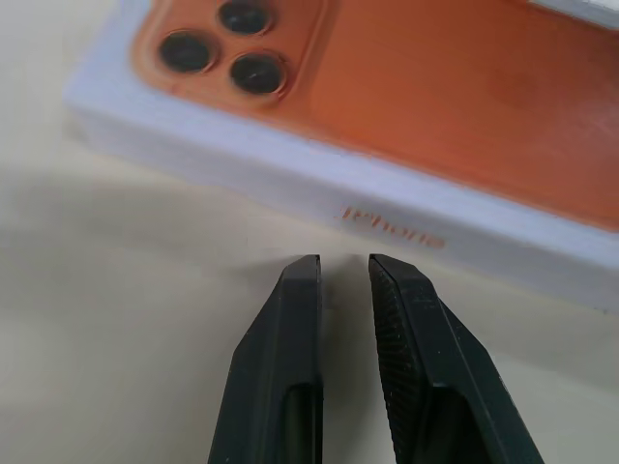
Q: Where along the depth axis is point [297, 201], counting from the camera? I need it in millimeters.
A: 95
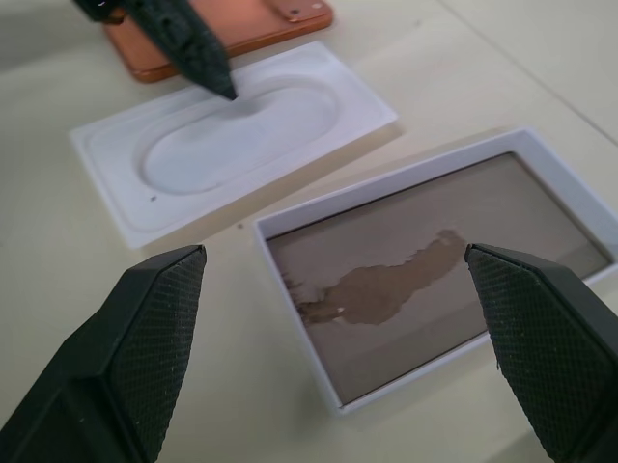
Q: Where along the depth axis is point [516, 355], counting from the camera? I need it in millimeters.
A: 80
